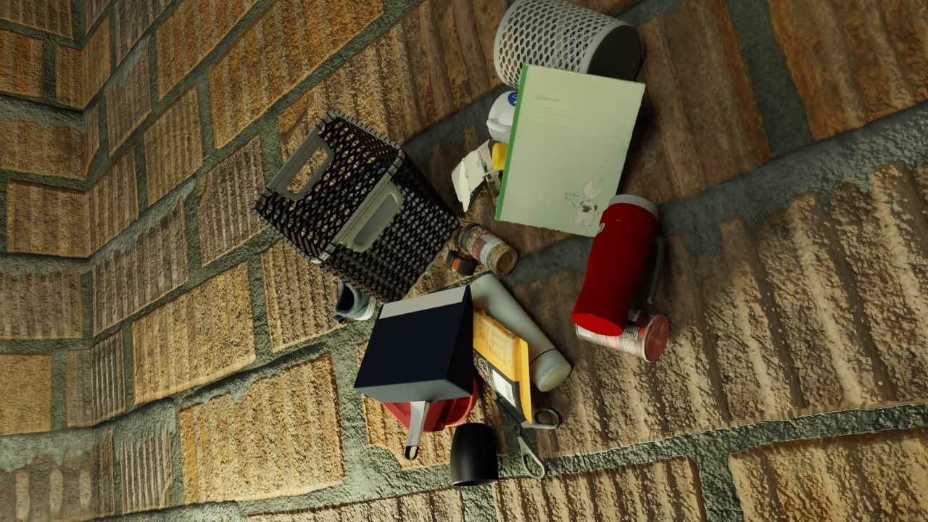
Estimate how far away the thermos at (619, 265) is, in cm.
97.5
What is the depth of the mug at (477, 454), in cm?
119.4
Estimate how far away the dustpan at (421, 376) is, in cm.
113.9
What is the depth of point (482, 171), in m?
1.245
